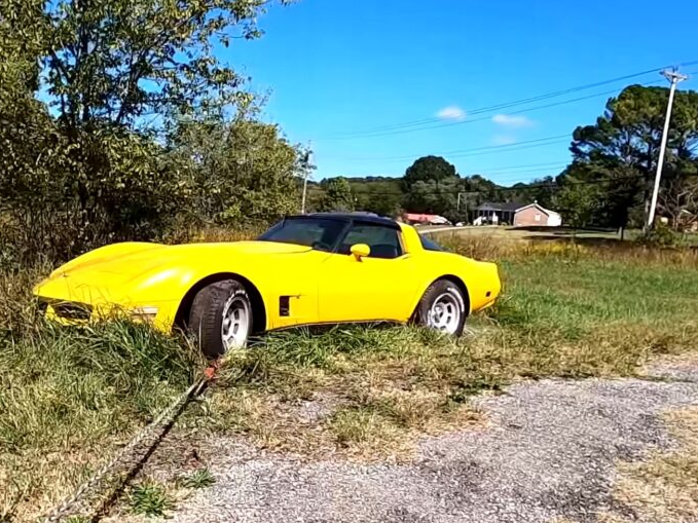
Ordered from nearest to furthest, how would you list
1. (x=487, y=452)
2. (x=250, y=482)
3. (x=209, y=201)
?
(x=250, y=482) → (x=487, y=452) → (x=209, y=201)

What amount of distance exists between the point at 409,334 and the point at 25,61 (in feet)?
15.9

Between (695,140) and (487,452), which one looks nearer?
(487,452)

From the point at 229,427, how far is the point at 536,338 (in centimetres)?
384

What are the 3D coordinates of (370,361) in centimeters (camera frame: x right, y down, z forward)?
(16, 77, 534)

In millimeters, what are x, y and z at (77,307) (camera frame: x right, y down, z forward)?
(-1898, 325, 4685)

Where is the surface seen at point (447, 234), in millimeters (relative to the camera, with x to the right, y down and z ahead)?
(3974, -1088, 28472)

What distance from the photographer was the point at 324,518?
8.86 feet

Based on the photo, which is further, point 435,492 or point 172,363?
point 172,363

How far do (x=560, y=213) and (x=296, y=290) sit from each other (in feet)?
198

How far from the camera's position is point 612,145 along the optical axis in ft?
200

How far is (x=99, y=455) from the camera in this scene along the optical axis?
3079 mm

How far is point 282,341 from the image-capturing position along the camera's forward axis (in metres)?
5.22

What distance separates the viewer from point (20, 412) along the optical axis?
331cm

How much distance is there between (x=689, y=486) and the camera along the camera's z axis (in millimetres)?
3295

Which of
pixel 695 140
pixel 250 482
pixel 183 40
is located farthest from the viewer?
pixel 695 140

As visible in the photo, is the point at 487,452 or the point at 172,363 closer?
the point at 487,452

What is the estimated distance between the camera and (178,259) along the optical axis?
4.98 meters

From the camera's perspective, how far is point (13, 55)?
6860mm

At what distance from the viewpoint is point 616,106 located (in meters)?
58.9

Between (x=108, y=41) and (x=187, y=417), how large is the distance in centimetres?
540

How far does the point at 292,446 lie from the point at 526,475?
1.12 meters

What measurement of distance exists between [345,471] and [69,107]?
6119 millimetres
